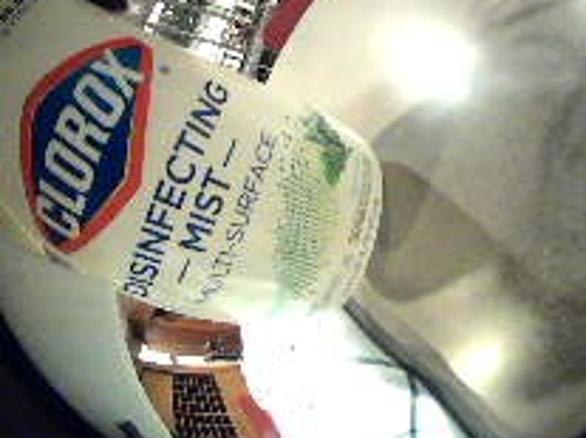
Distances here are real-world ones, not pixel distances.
Please estimate how far the spot at pixel (519, 131) lies from the spot at pixel (304, 43). 29.2 cm
Next: depth of the spot at pixel (304, 43) minus depth of the spot at pixel (417, 66). 14.8 cm
What distance separates the spot at pixel (519, 131) from the camera? 4.4 cm
The spot at pixel (343, 72) — depth? 14.5 cm
Can you tell how far the spot at pixel (465, 86) is from the camera? 5.9 cm
Say the depth of the spot at pixel (366, 35). 11.3 cm
